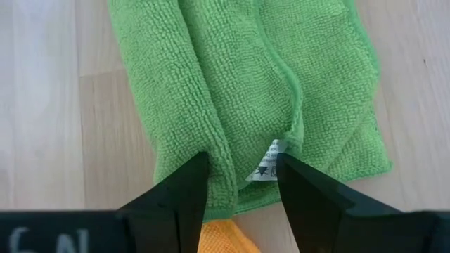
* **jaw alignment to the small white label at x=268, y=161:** Right: 1 cm, up: 0 cm.
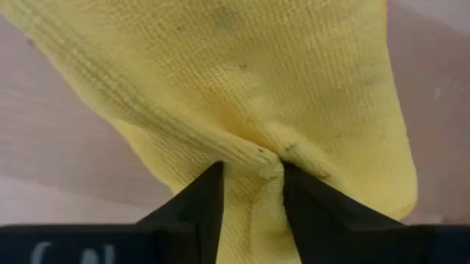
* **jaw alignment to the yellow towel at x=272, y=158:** Right: 0 cm, up: 1 cm.
